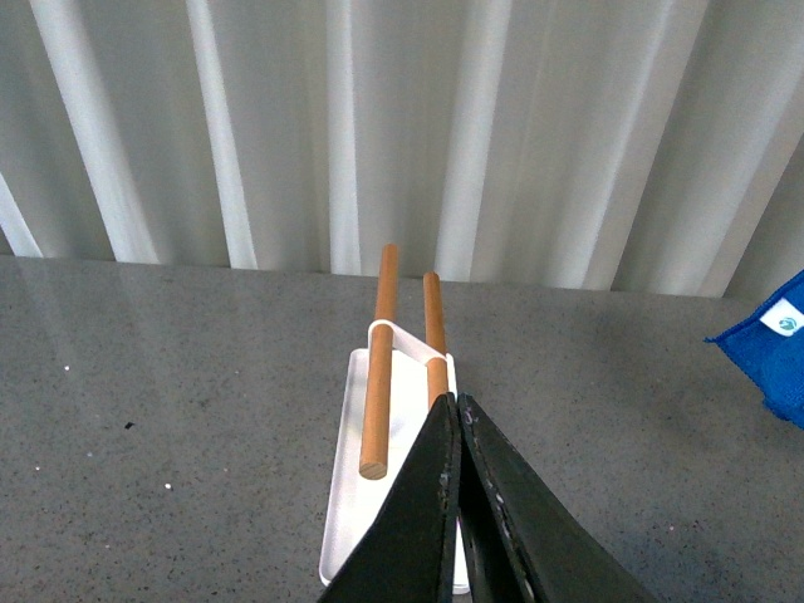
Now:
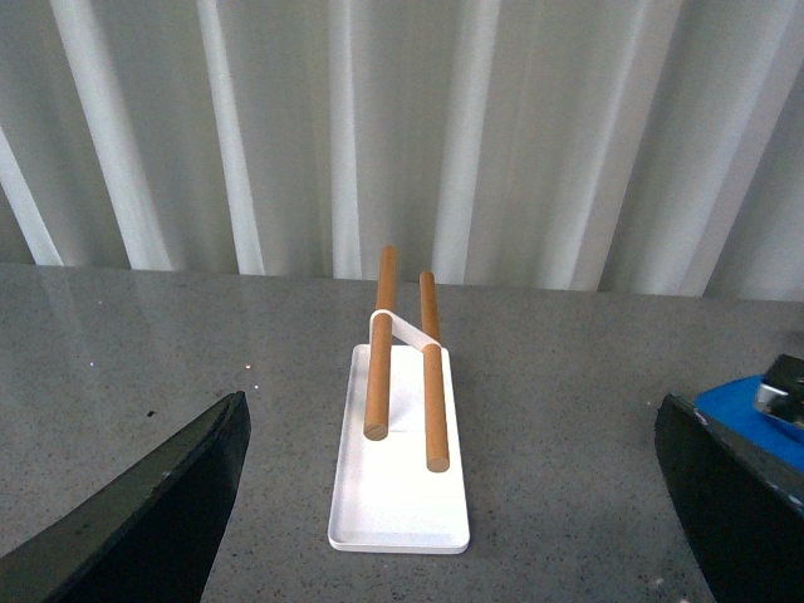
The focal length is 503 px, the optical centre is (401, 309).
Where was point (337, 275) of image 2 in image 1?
[334, 270]
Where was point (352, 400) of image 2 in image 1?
[348, 411]
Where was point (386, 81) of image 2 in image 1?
[388, 61]
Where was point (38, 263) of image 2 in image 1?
[16, 254]
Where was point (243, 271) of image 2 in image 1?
[234, 265]
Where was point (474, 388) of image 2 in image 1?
[480, 399]
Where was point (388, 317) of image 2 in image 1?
[389, 328]
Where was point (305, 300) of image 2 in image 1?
[300, 298]
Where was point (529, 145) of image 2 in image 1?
[543, 133]
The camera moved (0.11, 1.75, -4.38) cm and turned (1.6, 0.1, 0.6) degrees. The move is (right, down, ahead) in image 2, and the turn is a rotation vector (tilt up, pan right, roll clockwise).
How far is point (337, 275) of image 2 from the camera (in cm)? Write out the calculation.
Match in image 1: (334, 270)
Lens distortion: small
Without the rotation = (334, 270) rotated by (-1.6, -0.1, -0.6) degrees = (333, 285)
Parallax in y = 285 - 275 = 10 px
Pixels from centre = 285 - 309 = -24 px
Depth = (focal length * move down - pixels from centre * move ahead) / parallax = (503 * 1.75 - (-24) * (-4.38)) / 10 = (880.25 - 105.12) / 10 = 775.13 / 10 = 77.5 cm
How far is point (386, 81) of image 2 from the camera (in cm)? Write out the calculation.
Match in image 1: (388, 61)
Lens distortion: small
Without the rotation = (388, 61) rotated by (-1.6, -0.1, -0.6) degrees = (385, 78)
Parallax in y = 78 - 81 = -3 px, too small to triangulate
Depth by eye ≈ 58.8 cm
